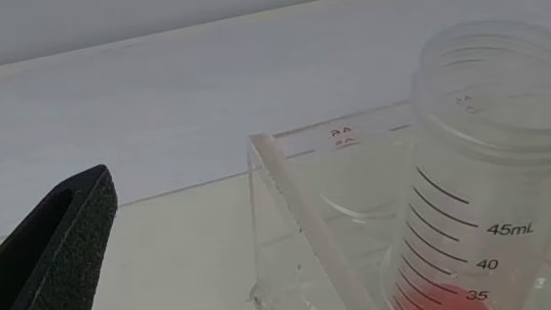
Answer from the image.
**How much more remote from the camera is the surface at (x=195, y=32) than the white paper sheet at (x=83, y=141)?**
59 mm

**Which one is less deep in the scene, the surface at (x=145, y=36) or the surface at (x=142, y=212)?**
the surface at (x=142, y=212)

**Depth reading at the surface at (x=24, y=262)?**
96 mm

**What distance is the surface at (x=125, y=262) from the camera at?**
237 mm

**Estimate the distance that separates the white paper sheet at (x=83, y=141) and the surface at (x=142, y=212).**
48 mm

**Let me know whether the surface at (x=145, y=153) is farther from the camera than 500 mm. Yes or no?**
no

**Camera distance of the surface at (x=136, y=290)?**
228 mm

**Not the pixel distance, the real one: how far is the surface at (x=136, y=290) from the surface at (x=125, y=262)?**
14 mm

